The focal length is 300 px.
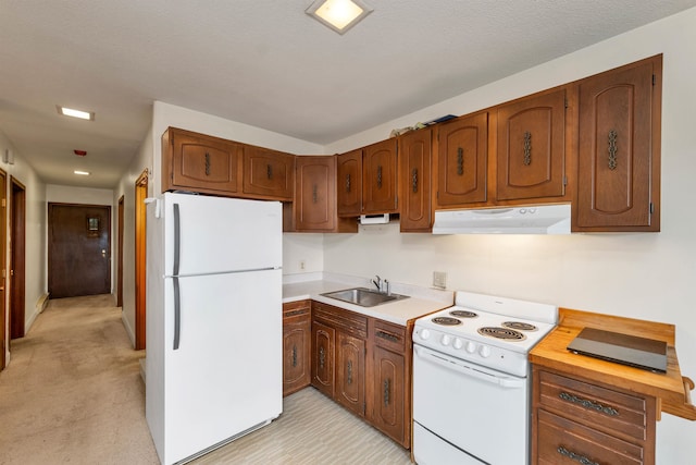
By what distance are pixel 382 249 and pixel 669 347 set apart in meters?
2.00

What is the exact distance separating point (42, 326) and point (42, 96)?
413 cm

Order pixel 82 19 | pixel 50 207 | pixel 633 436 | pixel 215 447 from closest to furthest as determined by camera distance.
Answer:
pixel 633 436 < pixel 82 19 < pixel 215 447 < pixel 50 207

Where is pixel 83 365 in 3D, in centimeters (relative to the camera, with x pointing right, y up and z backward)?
(-296, -148, -338)

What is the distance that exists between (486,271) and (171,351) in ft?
7.15

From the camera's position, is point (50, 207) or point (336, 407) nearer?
point (336, 407)

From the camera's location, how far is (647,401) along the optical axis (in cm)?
117

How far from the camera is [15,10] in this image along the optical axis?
4.70ft

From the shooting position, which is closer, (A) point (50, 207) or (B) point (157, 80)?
(B) point (157, 80)

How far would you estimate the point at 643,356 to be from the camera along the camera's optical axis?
1.33m

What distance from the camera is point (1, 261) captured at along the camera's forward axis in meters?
3.18

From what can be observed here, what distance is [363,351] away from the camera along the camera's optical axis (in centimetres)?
231

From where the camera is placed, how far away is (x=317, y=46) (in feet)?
5.66

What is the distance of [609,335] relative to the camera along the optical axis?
5.26 feet

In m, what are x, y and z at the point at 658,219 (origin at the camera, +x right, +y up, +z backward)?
(1.40, 0.06, -1.37)

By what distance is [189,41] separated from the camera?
168 centimetres

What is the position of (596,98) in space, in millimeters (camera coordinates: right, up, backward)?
(1259, 678, -1532)

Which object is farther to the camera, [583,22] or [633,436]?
[583,22]

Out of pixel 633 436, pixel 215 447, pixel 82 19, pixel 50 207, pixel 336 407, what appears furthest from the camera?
pixel 50 207

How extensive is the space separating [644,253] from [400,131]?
66.8 inches

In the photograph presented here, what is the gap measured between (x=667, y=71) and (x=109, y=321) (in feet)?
22.7

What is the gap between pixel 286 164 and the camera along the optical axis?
296 centimetres

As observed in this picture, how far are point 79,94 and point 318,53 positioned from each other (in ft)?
6.32
